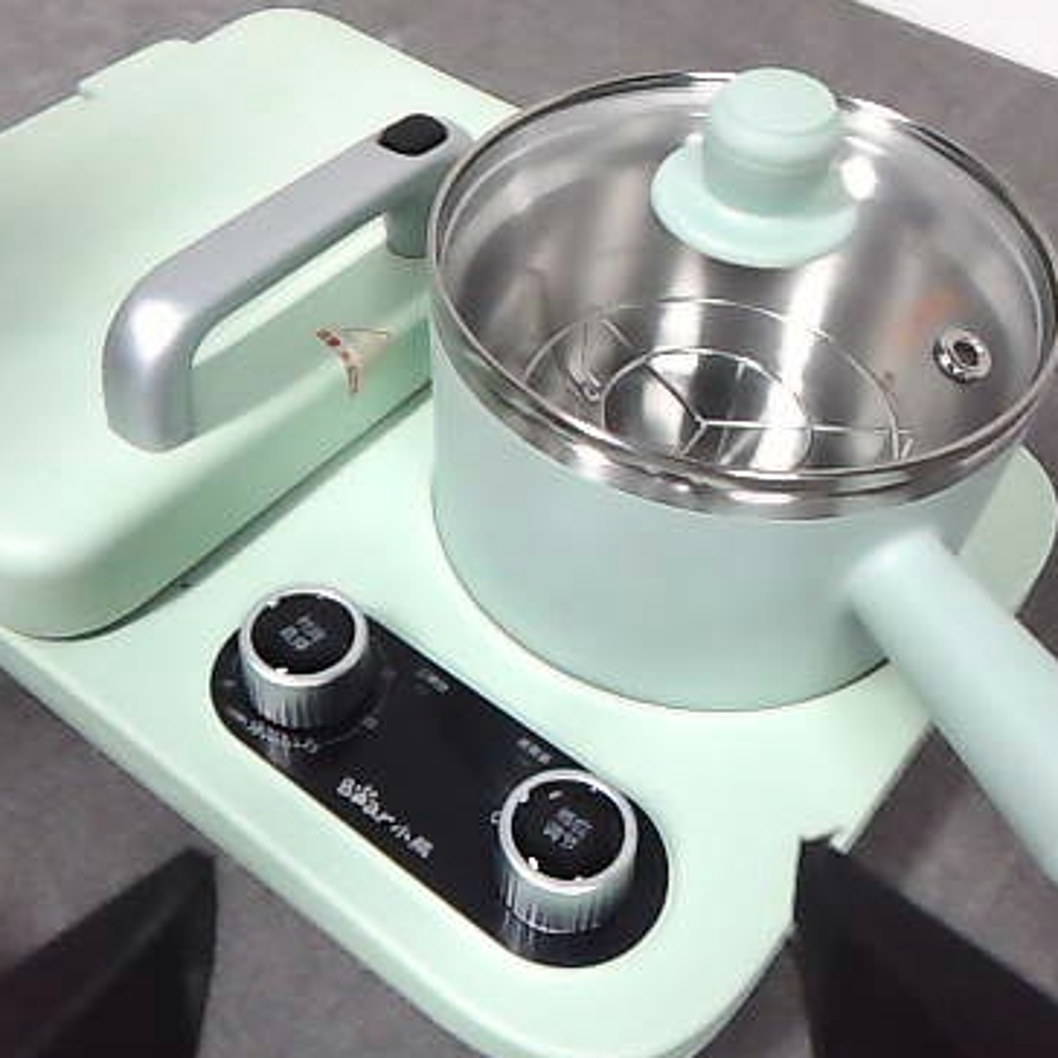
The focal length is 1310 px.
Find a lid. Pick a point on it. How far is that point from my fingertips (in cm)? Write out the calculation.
Where the fingertips would meet: at (513, 888), depth ≈ 12.3 cm
Lid: at (728, 289), depth ≈ 31.7 cm
Forward = object depth − fingertip depth = 31.7 − 12.3 = 19.4 cm
Right of the fingertips ≈ 5.3 cm
Down from the fingertips ≈ -9.9 cm
Straight-line distance = √(forward² + right² + down²) = √(19.4² + 5.3² + (-9.9)²) = 22.4 cm
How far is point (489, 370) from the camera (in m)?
0.302
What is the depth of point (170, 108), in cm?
45.9
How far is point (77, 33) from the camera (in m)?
0.646
